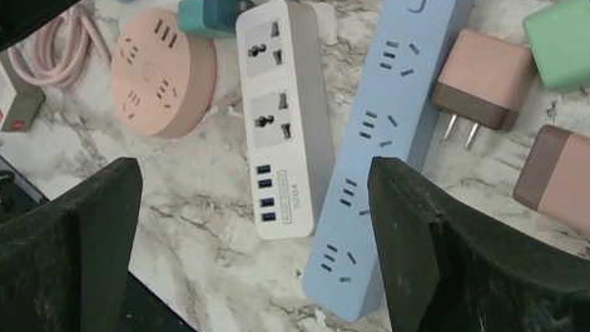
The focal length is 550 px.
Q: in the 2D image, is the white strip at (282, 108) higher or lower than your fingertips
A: higher
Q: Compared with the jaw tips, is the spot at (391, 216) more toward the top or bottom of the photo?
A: bottom
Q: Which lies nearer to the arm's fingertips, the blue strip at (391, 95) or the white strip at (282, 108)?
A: the blue strip
